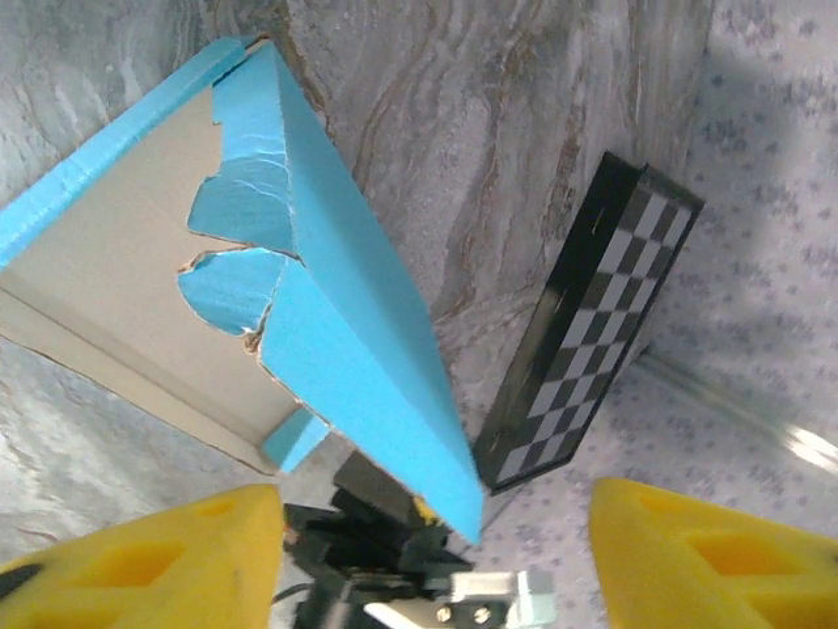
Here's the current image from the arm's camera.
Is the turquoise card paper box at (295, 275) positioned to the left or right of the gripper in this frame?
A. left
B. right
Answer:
A. left
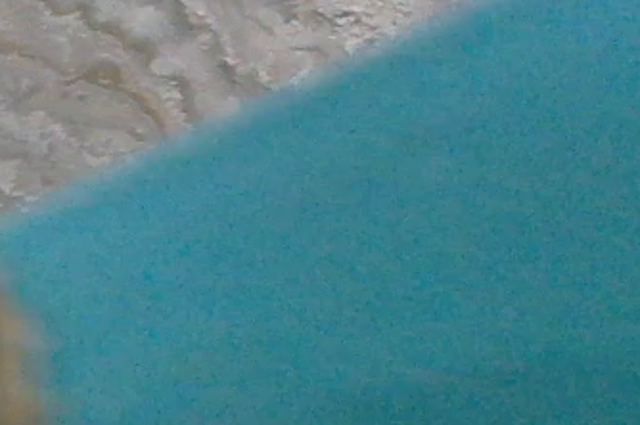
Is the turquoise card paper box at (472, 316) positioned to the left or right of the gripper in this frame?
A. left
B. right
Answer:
B. right
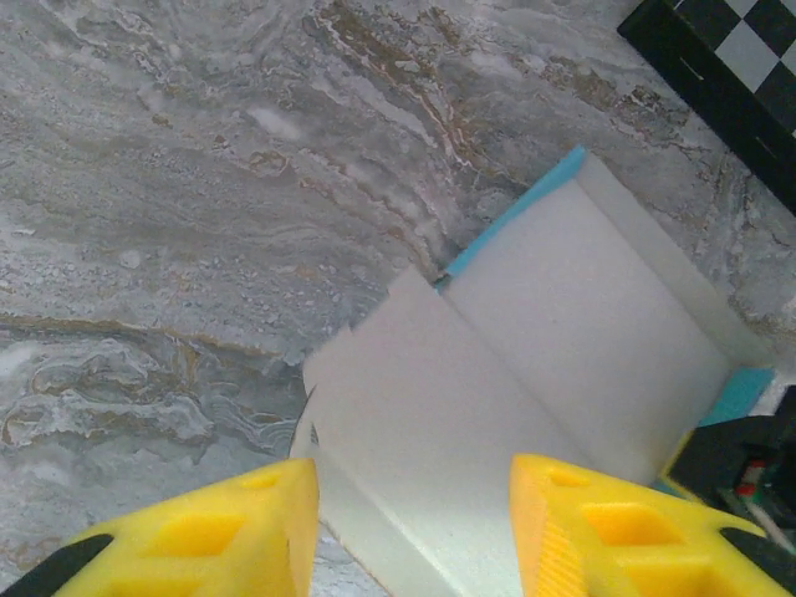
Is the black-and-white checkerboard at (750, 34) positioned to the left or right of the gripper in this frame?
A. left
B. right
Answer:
B. right
